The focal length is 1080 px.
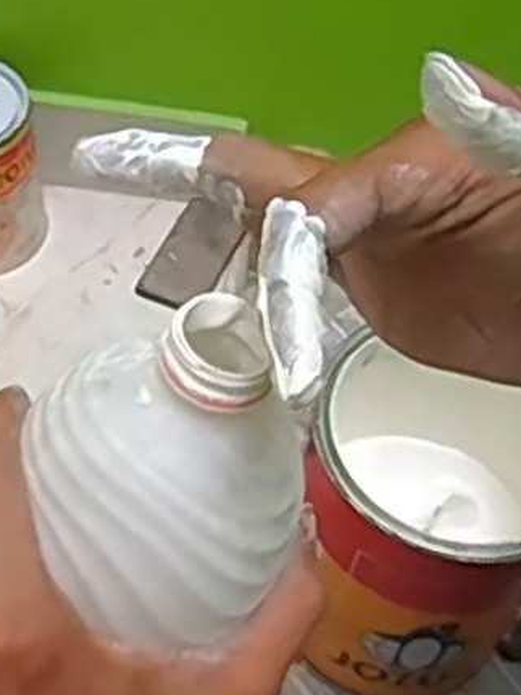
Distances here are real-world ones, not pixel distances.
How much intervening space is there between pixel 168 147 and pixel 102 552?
0.119 m

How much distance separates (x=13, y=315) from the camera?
0.850 metres

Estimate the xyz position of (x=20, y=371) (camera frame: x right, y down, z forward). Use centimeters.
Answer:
(-18.6, 1.9, 83.4)

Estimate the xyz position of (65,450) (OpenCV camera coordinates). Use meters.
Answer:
(-0.052, 0.028, 0.287)

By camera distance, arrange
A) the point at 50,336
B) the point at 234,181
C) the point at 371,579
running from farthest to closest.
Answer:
the point at 50,336 → the point at 371,579 → the point at 234,181

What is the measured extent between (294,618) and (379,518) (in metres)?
0.274

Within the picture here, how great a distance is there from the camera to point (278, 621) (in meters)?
0.324

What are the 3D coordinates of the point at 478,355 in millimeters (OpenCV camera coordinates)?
(64, 2, 317)

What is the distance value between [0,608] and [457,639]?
18.01 inches

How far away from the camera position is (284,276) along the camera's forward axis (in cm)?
25.6

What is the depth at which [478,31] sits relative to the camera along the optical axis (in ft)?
2.632

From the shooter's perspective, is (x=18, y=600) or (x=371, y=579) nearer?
(x=18, y=600)

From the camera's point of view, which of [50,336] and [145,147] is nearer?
[145,147]

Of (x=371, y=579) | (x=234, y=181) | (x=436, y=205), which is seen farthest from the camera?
(x=371, y=579)

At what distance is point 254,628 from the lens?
0.320m

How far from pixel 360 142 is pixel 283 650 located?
2.017 feet

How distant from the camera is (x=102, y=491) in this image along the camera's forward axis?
28.2 centimetres

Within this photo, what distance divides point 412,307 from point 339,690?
53.0 cm

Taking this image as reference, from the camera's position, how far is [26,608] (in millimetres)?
280

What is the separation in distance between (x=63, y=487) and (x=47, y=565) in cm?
2.3

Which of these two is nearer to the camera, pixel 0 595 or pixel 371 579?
pixel 0 595

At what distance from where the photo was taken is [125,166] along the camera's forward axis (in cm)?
32.3

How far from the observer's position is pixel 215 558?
0.292m
